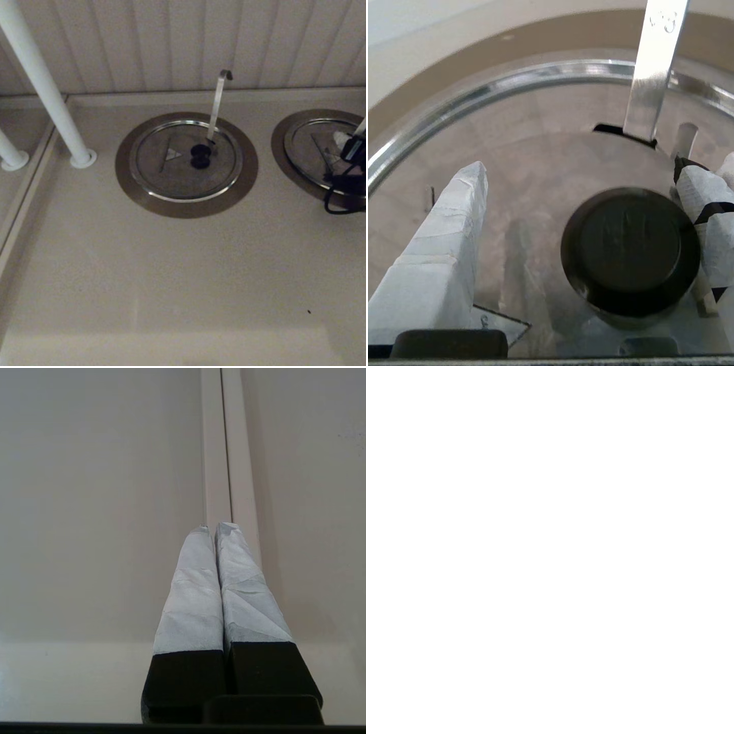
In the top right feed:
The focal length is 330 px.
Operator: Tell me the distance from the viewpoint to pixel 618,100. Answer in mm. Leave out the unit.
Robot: 170
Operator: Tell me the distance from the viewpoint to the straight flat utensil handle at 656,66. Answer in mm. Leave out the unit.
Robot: 135
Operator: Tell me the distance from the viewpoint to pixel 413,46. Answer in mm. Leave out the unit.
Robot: 230
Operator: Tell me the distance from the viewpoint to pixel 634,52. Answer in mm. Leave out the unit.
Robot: 176
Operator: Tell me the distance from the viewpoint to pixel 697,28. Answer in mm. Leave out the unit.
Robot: 178
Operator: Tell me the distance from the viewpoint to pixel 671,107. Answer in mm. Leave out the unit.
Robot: 159
